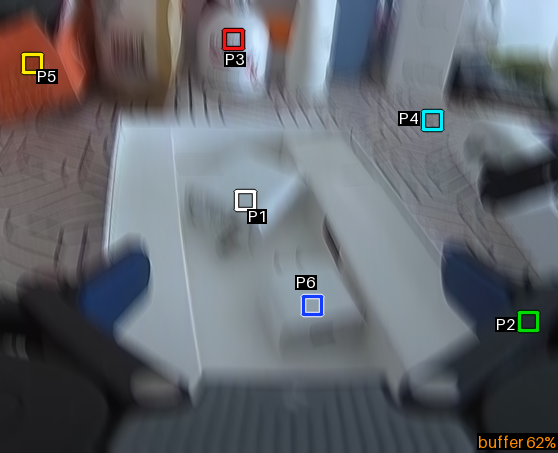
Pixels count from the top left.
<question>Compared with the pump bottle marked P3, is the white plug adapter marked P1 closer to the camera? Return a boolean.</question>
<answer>True</answer>
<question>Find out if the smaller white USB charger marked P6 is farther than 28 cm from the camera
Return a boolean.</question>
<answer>False</answer>
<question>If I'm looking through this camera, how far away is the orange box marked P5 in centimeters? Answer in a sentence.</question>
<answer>From where the picture was taken, the orange box marked P5 is about 33.2 cm away.</answer>
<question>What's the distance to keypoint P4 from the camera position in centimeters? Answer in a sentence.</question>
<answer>The range from the camera to keypoint P4 is 48.2 cm.</answer>
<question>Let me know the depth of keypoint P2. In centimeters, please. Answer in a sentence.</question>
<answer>From where the picture was taken, keypoint P2 is about 7.8 cm away.</answer>
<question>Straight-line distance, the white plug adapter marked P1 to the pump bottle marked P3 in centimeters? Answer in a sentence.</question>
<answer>The distance from the white plug adapter marked P1 to the pump bottle marked P3 is 22.9 cm.</answer>
